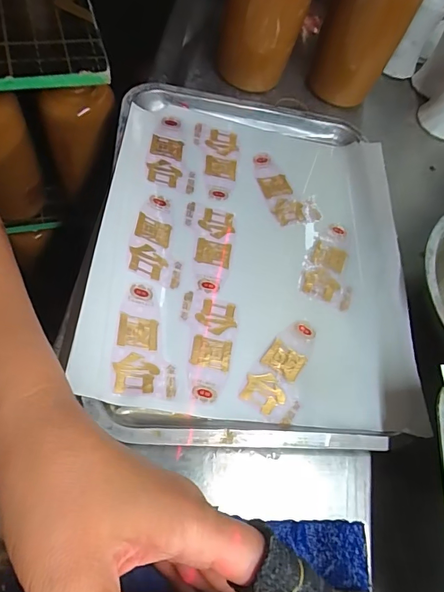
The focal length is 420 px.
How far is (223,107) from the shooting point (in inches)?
17.36

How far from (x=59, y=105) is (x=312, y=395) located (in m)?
0.392

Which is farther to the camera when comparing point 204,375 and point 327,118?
point 327,118

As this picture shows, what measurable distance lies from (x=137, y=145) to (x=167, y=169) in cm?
3.6

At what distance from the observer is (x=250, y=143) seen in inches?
17.56

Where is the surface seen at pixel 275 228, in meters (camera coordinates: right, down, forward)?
(0.051, -0.063, 0.397)

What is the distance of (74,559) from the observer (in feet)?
0.451

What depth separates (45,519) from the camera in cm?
14.3

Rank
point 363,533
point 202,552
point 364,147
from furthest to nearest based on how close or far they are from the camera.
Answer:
point 364,147 > point 363,533 > point 202,552

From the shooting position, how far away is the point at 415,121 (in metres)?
0.523

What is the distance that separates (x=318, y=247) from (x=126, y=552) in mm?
304

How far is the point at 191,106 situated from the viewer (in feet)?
1.430

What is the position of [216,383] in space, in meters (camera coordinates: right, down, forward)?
(-0.004, 0.066, 0.312)

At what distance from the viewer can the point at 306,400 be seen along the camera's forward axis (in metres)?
0.320

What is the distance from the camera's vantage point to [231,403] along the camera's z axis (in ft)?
1.005

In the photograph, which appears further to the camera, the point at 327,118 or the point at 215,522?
the point at 327,118

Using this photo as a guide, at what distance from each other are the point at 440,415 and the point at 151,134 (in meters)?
0.348

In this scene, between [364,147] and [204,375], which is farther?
[364,147]

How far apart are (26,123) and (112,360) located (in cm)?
33.2

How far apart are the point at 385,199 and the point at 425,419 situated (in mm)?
211

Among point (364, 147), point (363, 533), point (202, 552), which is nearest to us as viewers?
point (202, 552)

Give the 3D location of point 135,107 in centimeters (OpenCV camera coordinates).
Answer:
(-8.2, -17.9, 40.9)

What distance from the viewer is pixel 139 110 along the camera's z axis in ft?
1.359
